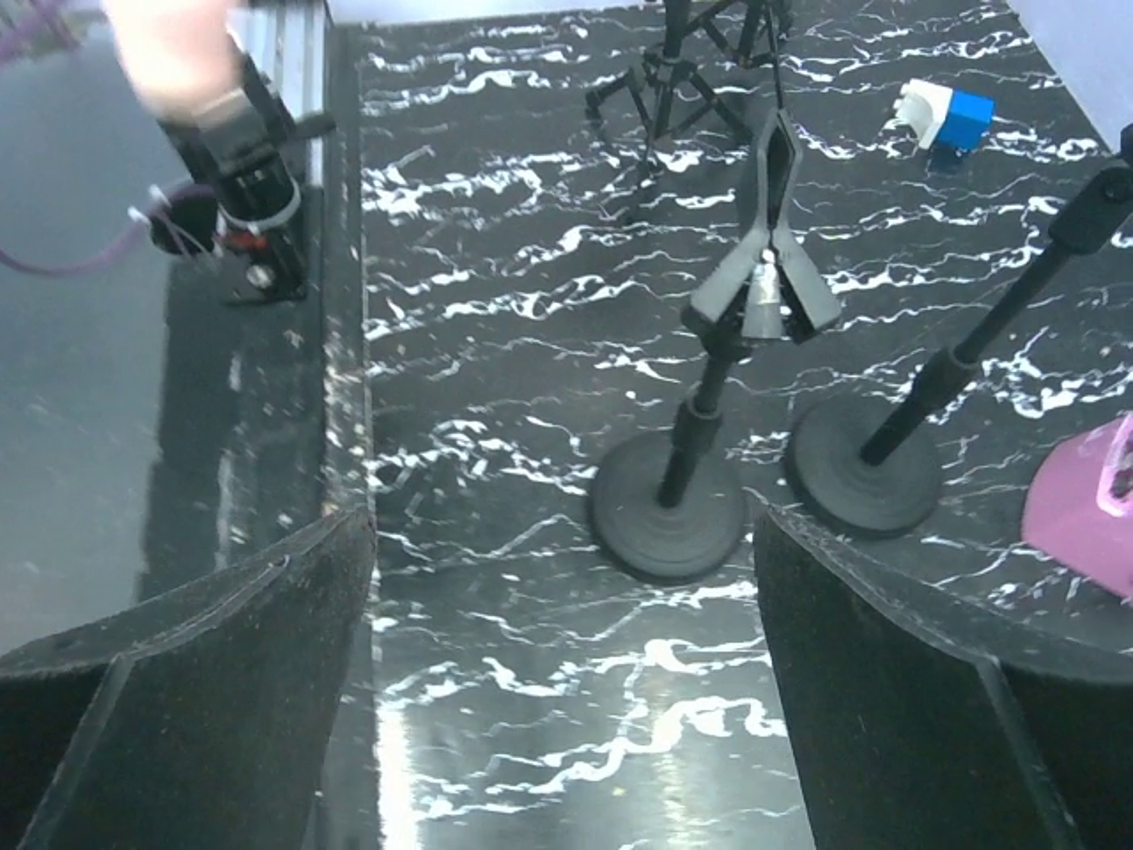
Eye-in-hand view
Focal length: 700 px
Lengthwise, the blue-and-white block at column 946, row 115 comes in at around 0.08 meters.
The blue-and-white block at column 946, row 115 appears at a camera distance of 0.63 meters.
